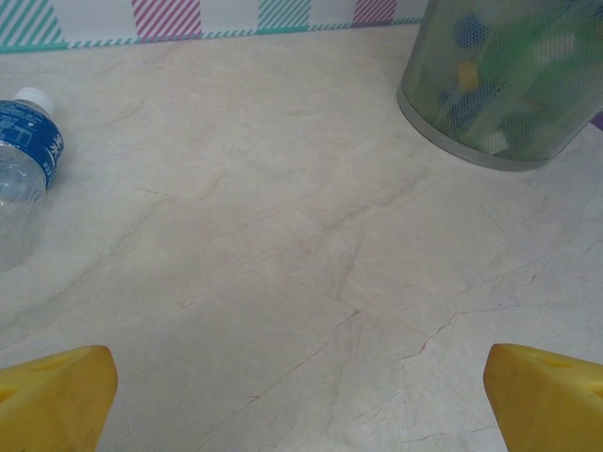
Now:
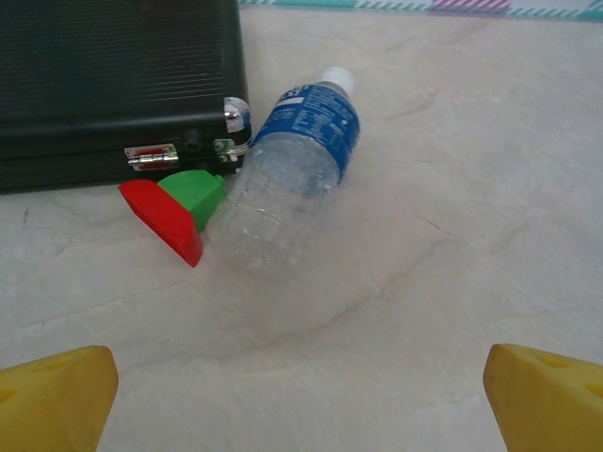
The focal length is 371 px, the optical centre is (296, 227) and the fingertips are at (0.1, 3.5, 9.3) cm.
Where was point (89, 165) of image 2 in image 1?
out of view
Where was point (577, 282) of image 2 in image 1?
[266, 199]
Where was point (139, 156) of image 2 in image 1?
out of view
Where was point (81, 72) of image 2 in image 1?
out of view
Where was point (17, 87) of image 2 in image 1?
out of view
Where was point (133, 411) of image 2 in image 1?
out of view
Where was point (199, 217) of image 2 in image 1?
out of view
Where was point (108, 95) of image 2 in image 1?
out of view
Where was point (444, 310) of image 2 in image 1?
[168, 248]
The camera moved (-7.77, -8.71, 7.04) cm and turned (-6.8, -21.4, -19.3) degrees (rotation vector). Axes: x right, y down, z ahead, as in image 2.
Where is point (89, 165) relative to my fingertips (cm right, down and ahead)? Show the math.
Match in image 1: out of view, so can't triangulate
Depth ~ 23.8 cm
Right of the camera = (x - centre x) * depth / focal length = (89 - 296) * 23.8 / 371 = -13.3 cm
Down from the camera = (y - centre y) * depth / focal length = (165 - 227) * 23.8 / 371 = -4.0 cm
Offset = (right, down, depth) - fingertips = (-13.3, -4.0, 23.8) - (0.1, 3.5, 9.3) = (-13.4, -7.5, 14.5) cm
Between the fingers? no
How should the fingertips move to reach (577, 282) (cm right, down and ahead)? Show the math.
Match in image 1: (266, 199)
Lens distortion: small
Corrected for the turn = (266, 199) rotated by (6.8, 21.4, 19.3) degrees = (426, 168)
Parallax in x = 426 - 577 = -151 px
Pixels from centre = 426 - 296 = 130 px
Depth = (focal length * move right - pixels from centre * move ahead) / parallax = (371 * (-7.77) - 130 * 7.04) / (-151) = (-2882.67 - 915.2) / (-151) = -3797.87 / (-151) = 25.2 cm
Right of the camera ~ 19.4 cm
Down from the camera ~ 3.8 cm
Offset = (right, down, depth) - fingertips = (19.4, 3.8, 25.2) - (0.1, 3.5, 9.3) = (19.3, 0.3, 15.9) cm
Between the fingers? no
